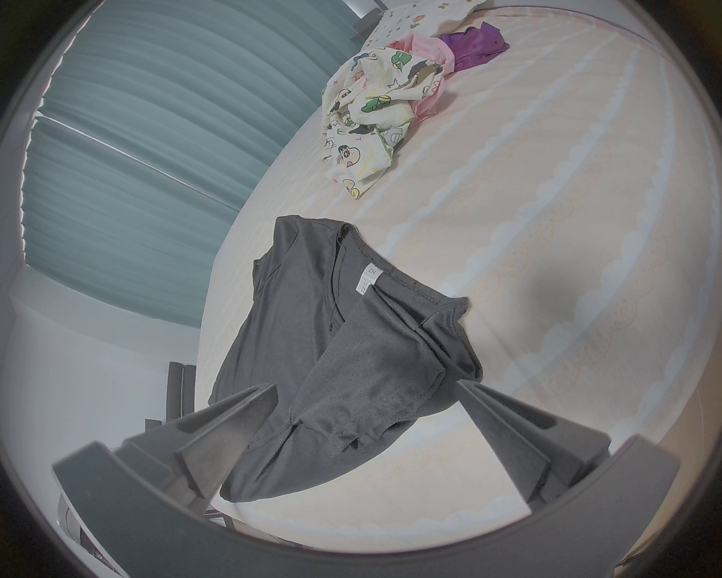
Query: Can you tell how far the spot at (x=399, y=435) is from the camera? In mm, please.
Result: 124 millimetres
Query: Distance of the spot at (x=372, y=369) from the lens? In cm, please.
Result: 14.8 centimetres
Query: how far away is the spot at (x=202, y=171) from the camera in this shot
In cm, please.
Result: 103.1 centimetres
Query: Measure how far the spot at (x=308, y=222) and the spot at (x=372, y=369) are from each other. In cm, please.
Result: 24.4 centimetres
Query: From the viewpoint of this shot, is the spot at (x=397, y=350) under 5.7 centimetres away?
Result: No
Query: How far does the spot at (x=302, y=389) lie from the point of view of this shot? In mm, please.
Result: 184 millimetres
